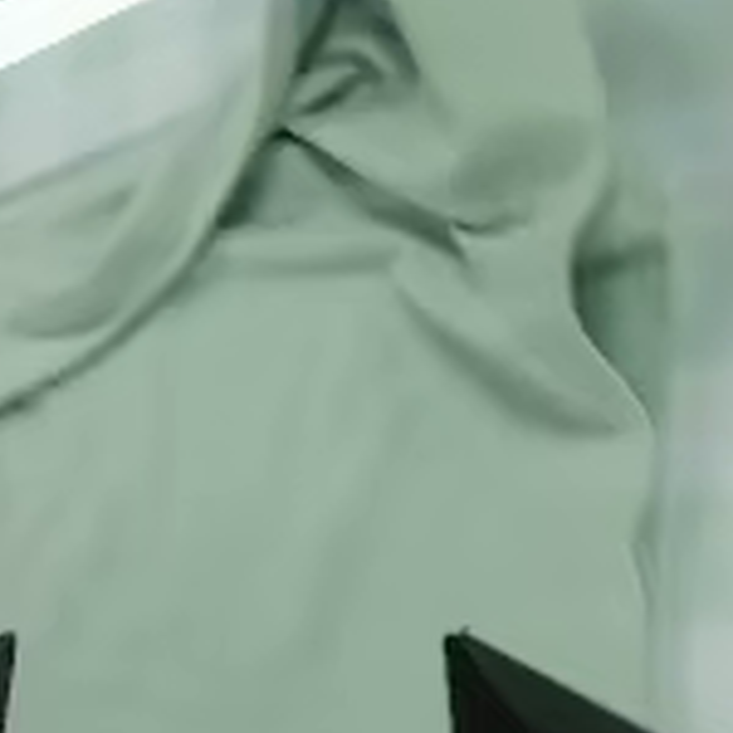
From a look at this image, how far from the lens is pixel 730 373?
1.053 ft

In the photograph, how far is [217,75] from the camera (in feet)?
1.399

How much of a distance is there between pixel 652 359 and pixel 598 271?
3.1 centimetres

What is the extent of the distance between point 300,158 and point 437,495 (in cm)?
13.2

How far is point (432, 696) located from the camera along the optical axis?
0.360m

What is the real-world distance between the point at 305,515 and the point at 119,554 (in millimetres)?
91

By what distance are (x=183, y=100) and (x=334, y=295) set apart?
0.359ft

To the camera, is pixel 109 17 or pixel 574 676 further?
pixel 109 17

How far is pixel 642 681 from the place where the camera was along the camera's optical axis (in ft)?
1.068

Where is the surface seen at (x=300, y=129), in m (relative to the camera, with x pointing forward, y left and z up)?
(0.398, 0.023, 0.083)

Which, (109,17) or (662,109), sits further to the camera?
(109,17)

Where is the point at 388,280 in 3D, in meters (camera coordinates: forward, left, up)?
(0.380, -0.007, 0.028)

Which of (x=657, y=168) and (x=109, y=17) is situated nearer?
(x=657, y=168)

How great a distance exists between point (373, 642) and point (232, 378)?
0.108 meters

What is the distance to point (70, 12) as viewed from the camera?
0.473 m

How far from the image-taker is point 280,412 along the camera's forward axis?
1.301 ft

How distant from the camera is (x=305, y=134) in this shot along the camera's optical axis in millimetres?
397

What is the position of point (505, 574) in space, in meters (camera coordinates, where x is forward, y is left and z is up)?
(0.350, -0.043, -0.064)

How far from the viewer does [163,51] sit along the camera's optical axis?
1.458 feet

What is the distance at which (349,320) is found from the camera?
384mm

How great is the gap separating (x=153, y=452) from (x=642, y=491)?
0.613 feet
